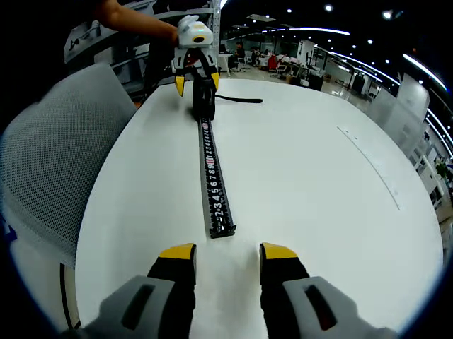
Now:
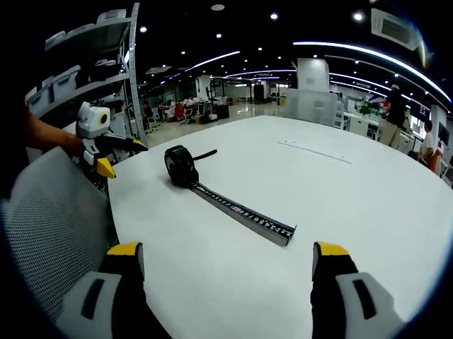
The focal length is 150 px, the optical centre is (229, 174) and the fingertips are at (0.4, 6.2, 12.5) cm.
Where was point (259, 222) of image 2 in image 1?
[212, 189]
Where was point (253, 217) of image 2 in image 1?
[213, 180]
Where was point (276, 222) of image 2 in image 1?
[226, 203]
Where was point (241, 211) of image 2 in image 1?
[210, 165]
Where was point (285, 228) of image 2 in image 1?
[227, 218]
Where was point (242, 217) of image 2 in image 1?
[204, 173]
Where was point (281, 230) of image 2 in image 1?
[219, 216]
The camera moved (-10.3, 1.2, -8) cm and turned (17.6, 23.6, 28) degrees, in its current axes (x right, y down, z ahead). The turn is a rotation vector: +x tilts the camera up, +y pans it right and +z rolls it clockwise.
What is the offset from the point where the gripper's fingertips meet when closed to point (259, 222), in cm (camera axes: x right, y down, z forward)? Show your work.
Match in image 1: (212, 189)
Lens distortion: small
With the camera's turn undone = (212, 189) rotated by (-17.6, -23.6, -28) degrees = (164, 269)
Parallax in x = 164 - 259 = -95 px
Pixels from centre = 164 - 229 = -65 px
Depth = (focal length · move right - pixels from centre · move ahead) / parallax = (150 · (-10.3) - (-65) · (-8)) / (-95) = (-1545 - 520) / (-95) = -2065 / (-95) = 21.7 cm
Right of the camera ≈ 4.6 cm
Down from the camera ≈ 7.4 cm
Offset = (right, down, depth) - fingertips = (4.6, 7.4, 21.7) - (0.4, 6.2, 12.5) = (4.2, 1.2, 9.2) cm
Would the fingertips close on that exact spot? no
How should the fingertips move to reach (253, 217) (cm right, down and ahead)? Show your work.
Match in image 1: (213, 180)
Lens distortion: small
With the camera's turn undone = (213, 180) rotated by (-17.6, -23.6, -28) degrees = (161, 257)
Parallax in x = 161 - 253 = -92 px
Pixels from centre = 161 - 229 = -68 px
Depth = (focal length · move right - pixels from centre · move ahead) / parallax = (150 · (-10.3) - (-68) · (-8)) / (-92) = (-1545 - 544) / (-92) = -2089 / (-92) = 22.7 cm
Right of the camera ≈ 3.7 cm
Down from the camera ≈ 6.8 cm
Offset = (right, down, depth) - fingertips = (3.7, 6.8, 22.7) - (0.4, 6.2, 12.5) = (3.3, 0.6, 10.2) cm
Would the fingertips close on that exact spot? no
